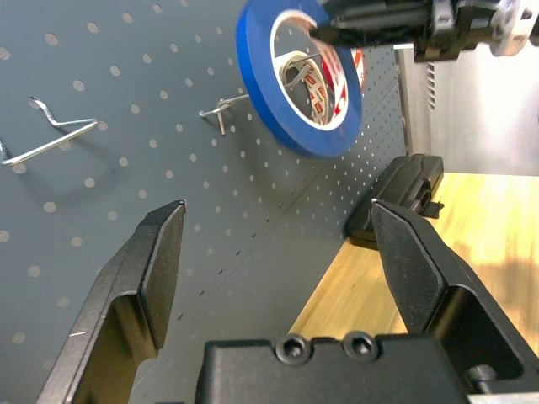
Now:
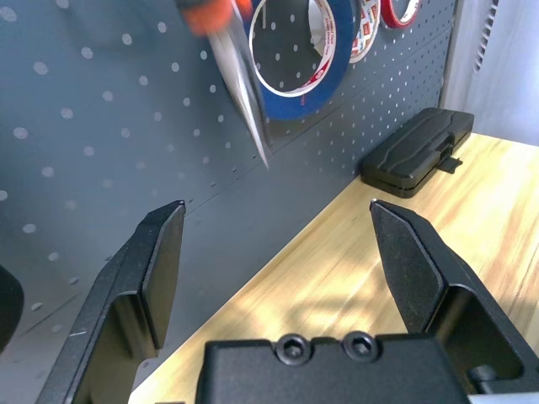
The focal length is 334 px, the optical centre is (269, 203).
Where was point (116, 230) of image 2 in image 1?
hidden
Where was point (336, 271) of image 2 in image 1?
hidden
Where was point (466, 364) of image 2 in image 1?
on the gripper
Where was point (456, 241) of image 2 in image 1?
hidden
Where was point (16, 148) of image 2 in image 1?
out of view
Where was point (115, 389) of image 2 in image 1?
on the gripper
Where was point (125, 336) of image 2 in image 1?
on the gripper
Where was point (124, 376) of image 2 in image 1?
on the gripper
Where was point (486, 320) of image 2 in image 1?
on the gripper
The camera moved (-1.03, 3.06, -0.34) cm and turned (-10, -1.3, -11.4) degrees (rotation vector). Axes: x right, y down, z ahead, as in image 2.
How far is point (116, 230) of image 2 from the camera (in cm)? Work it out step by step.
Same point in image 1: hidden, so can't triangulate
Estimated depth ≈ 23.9 cm
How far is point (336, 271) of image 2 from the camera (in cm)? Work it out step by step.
Same point in image 1: hidden, so can't triangulate
Estimated depth ≈ 38.1 cm
